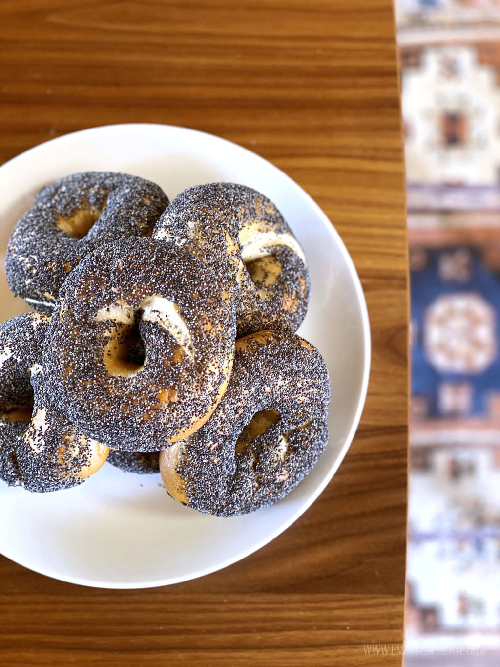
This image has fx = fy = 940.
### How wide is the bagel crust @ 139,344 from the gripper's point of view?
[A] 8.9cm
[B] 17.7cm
A

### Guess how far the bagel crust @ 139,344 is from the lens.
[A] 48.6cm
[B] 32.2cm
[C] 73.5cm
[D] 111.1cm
A

